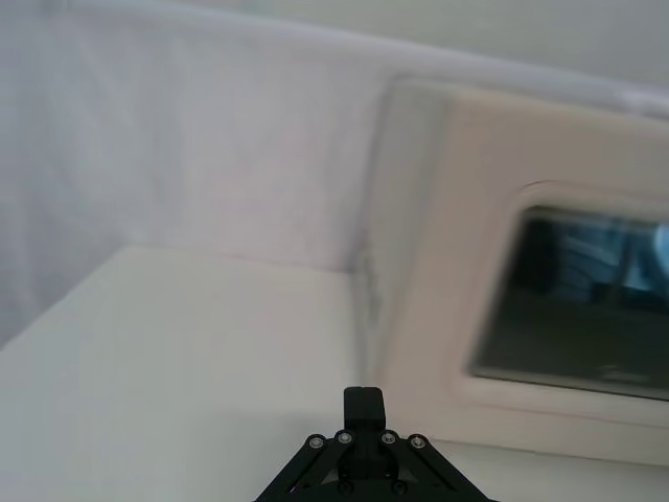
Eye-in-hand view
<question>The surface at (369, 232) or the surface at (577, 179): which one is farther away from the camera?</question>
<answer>The surface at (369, 232)</answer>
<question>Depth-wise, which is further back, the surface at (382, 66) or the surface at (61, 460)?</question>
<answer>The surface at (382, 66)</answer>
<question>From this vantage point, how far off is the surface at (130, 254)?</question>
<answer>53.0 cm</answer>
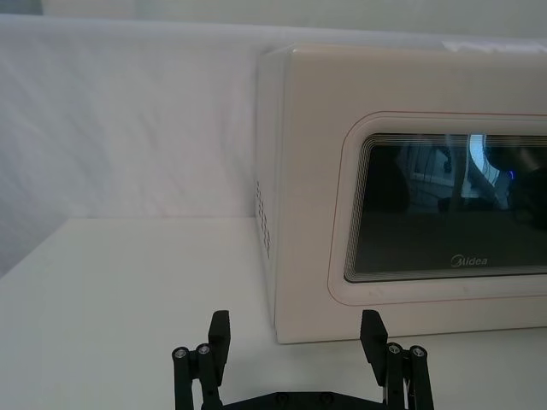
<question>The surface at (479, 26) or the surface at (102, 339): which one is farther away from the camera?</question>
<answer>The surface at (479, 26)</answer>
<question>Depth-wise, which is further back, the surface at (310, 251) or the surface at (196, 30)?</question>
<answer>The surface at (196, 30)</answer>
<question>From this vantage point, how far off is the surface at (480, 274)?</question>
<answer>32.5 cm</answer>
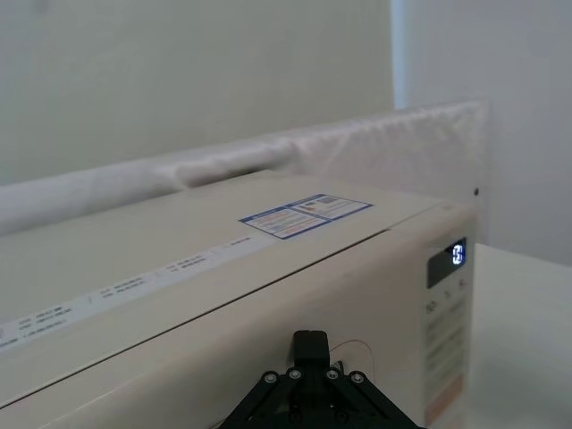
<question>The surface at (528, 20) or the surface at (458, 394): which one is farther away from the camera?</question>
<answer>The surface at (528, 20)</answer>
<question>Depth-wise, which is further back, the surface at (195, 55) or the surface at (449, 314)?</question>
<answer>The surface at (195, 55)</answer>
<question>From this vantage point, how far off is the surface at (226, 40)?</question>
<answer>57.5 cm</answer>
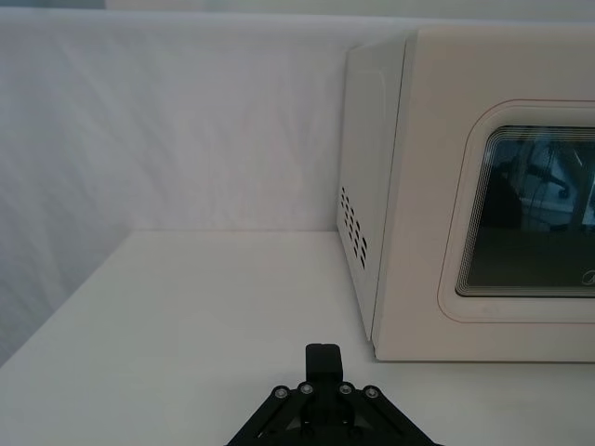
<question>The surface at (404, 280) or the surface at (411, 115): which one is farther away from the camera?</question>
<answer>The surface at (404, 280)</answer>
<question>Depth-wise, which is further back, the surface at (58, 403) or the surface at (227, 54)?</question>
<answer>The surface at (227, 54)</answer>
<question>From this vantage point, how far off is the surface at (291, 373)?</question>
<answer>32.0 cm</answer>
